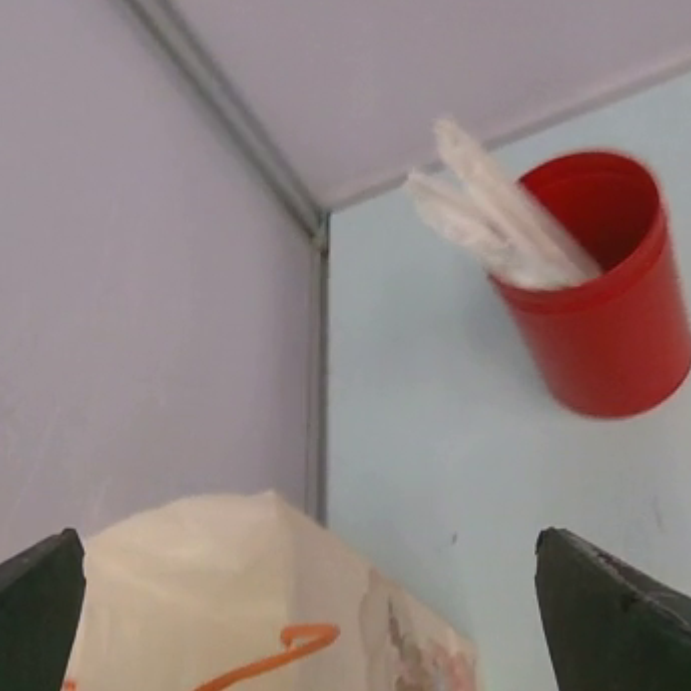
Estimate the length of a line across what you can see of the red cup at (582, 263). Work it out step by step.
Real span ≈ 17.5 cm
Edge pixels: (559, 156), (615, 415)
Apparent span = √((615 - 559)² + (415 - 156)²) = 265 px
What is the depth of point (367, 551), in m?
0.60
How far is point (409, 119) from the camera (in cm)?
72.6
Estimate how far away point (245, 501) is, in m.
0.33
